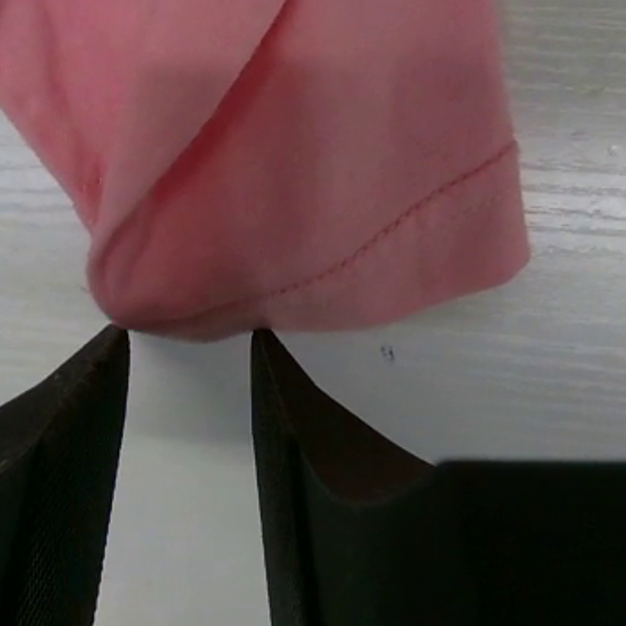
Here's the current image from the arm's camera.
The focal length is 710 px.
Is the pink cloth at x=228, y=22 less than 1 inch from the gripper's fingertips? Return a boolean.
false
